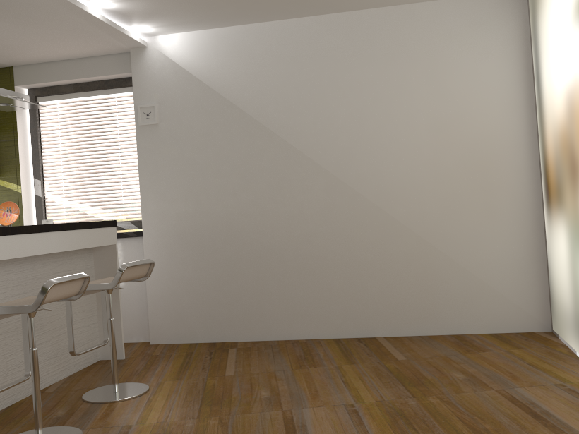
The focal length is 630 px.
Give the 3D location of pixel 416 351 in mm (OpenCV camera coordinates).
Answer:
(946, 1000, 4649)

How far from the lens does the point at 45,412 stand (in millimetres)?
3819

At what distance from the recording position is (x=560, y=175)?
419 centimetres

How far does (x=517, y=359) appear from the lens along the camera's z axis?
4.22 m

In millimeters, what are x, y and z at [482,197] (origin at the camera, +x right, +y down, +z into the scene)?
(1570, -155, 5065)

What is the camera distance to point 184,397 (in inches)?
154

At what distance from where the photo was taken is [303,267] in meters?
5.37

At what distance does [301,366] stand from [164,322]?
1.68 meters

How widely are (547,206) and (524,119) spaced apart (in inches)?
30.0

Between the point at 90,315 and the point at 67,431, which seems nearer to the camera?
the point at 67,431

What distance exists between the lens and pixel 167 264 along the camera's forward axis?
5607 millimetres

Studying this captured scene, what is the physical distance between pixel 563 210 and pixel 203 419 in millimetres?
2689

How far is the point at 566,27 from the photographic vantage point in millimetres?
3762

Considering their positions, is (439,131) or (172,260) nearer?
(439,131)

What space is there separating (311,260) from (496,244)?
5.00ft

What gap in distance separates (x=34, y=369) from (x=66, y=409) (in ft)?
2.25

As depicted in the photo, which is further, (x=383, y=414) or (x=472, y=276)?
(x=472, y=276)

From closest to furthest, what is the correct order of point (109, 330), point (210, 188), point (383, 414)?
1. point (383, 414)
2. point (109, 330)
3. point (210, 188)

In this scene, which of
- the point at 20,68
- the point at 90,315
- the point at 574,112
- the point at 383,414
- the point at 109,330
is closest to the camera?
the point at 383,414

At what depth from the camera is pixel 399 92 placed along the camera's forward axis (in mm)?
5173

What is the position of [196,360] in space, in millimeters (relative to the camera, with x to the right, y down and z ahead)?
(-722, 1115, 4905)

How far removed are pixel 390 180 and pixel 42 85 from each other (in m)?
3.46

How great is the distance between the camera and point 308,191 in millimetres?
5345
